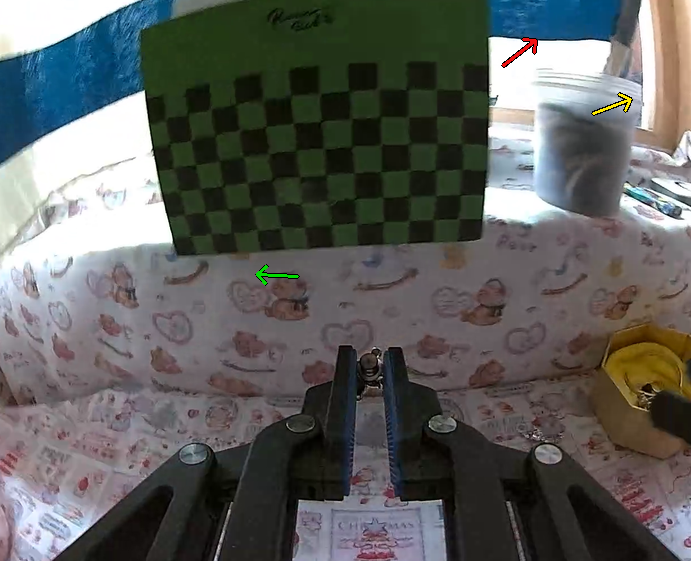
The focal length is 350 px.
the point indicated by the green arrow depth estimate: 216 mm.
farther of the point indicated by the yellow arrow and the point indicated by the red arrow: The point indicated by the red arrow.
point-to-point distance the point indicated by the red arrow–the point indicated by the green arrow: 271 mm.
